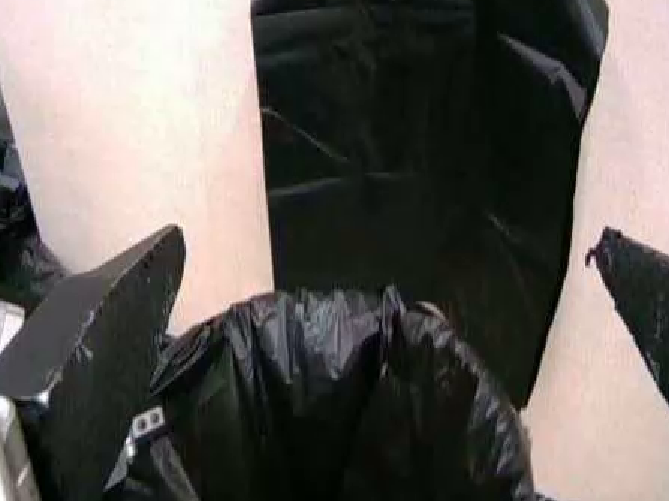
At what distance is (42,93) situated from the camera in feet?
2.13

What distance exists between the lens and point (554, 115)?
0.33 meters

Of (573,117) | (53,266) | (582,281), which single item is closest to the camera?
(573,117)

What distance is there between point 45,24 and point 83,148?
0.12 metres

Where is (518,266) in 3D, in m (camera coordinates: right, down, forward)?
(0.152, 0.010, 0.404)

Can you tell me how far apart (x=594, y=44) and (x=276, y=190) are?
0.28 m

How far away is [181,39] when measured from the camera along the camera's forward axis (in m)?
0.53

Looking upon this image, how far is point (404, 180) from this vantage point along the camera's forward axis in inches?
18.58

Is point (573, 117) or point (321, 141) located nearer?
point (573, 117)

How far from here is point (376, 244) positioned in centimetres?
50.6

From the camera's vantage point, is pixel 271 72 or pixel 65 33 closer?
pixel 271 72

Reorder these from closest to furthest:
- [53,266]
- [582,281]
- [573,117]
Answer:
[573,117], [582,281], [53,266]

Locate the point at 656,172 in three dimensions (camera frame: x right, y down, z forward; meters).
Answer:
(0.258, -0.047, 0.387)

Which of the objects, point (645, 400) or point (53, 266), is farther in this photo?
point (53, 266)

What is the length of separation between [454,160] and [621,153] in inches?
5.33

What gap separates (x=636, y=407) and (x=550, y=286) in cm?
18.1

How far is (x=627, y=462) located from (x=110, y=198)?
0.67m

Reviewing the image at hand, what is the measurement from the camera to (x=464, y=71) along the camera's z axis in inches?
15.98

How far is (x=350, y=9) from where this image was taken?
1.314ft

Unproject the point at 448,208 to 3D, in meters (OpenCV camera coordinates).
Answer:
(0.109, -0.031, 0.468)

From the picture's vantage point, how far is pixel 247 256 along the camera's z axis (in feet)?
1.99

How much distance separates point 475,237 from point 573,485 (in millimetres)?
261

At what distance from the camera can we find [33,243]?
0.78 m
